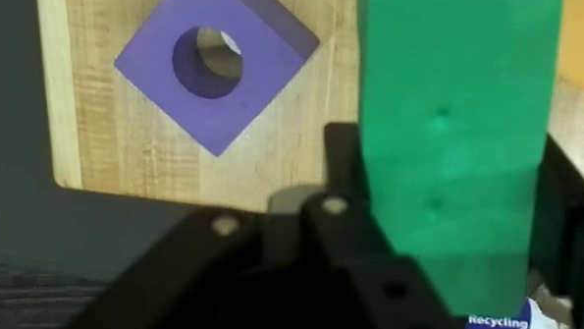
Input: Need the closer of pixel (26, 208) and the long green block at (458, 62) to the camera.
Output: long green block at (458, 62)
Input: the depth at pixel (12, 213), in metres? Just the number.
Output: 1.789
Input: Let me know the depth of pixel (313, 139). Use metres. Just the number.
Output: 0.408
